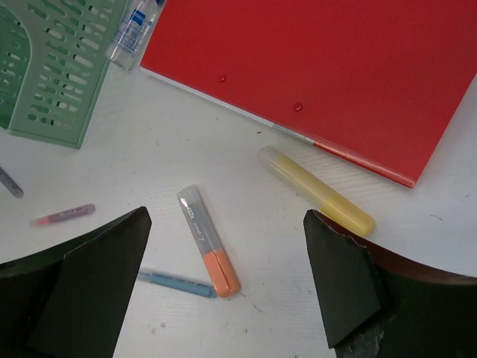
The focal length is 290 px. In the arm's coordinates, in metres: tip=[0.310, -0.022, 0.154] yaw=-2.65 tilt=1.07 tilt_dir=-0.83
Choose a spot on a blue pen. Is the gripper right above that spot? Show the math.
Blue pen: pixel (146, 275)
Spot straight below the gripper: (291, 219)
Gap right in the picture ≈ -0.169 m
Gap up in the picture ≈ -0.065 m
Picture right, in the arm's axes = (cos(yaw), sin(yaw)) = (cos(-2.65), sin(-2.65)) = (-0.882, -0.472)
Picture up, in the arm's axes = (-sin(yaw), cos(yaw)) = (0.472, -0.882)
Move = gap right * picture right + gap up * picture up = -0.169 * (-0.882, -0.472) + (-0.065) * (0.472, -0.882) = (0.118, 0.137) m
Target = tip + move = (0.310, -0.022) + (0.118, 0.137) = (0.428, 0.115) m
Length of the move = sqrt(0.118^2 + 0.137^2) = 0.181 m
Lined up (within 0.02 m)? 0.181 >= 0.02, so no
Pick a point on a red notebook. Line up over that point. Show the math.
Red notebook: pixel (368, 77)
Spot straight below the gripper: (291, 219)
Gap right in the picture ≈ 0.073 m
Gap up in the picture ≈ 0.119 m
Picture right, in the arm's axes = (cos(yaw), sin(yaw)) = (cos(-2.65), sin(-2.65)) = (-0.882, -0.472)
Picture up, in the arm's axes = (-sin(yaw), cos(yaw)) = (0.472, -0.882)
Move = gap right * picture right + gap up * picture up = 0.073 * (-0.882, -0.472) + 0.119 * (0.472, -0.882) = (-0.008, -0.139) m
Target = tip + move = (0.310, -0.022) + (-0.008, -0.139) = (0.302, -0.161) m
Length of the move = sqrt((-0.008)^2 + (-0.139)^2) = 0.139 m
Lined up before moving (within 0.02 m)? 0.139 >= 0.02, so no
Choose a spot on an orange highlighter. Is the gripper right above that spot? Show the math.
Orange highlighter: pixel (226, 283)
Spot straight below the gripper: (291, 219)
Gap right in the picture ≈ -0.060 m
Gap up in the picture ≈ -0.062 m
Picture right, in the arm's axes = (cos(yaw), sin(yaw)) = (cos(-2.65), sin(-2.65)) = (-0.882, -0.472)
Picture up, in the arm's axes = (-sin(yaw), cos(yaw)) = (0.472, -0.882)
Move = gap right * picture right + gap up * picture up = -0.060 * (-0.882, -0.472) + (-0.062) * (0.472, -0.882) = (0.024, 0.083) m
Target = tip + move = (0.310, -0.022) + (0.024, 0.083) = (0.334, 0.061) m
Length of the move = sqrt(0.024^2 + 0.083^2) = 0.086 m
Lined up (within 0.02 m)? 0.086 >= 0.02, so no
